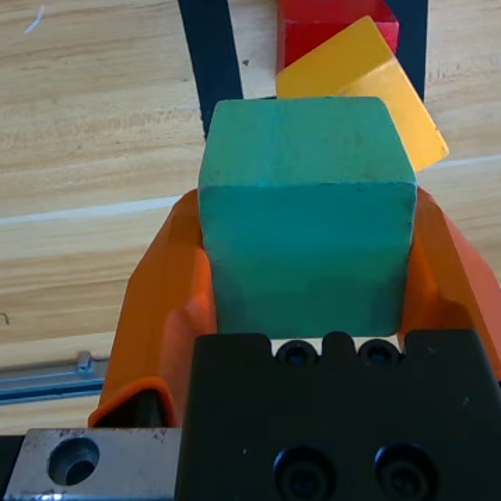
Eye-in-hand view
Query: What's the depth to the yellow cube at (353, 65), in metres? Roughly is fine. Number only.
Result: 0.16
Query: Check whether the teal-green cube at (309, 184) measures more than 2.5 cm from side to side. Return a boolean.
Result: True
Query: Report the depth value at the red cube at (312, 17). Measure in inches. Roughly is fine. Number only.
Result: 8
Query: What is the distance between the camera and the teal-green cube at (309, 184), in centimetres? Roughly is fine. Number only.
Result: 11
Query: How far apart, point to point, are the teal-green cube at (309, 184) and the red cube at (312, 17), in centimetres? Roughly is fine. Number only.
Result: 11
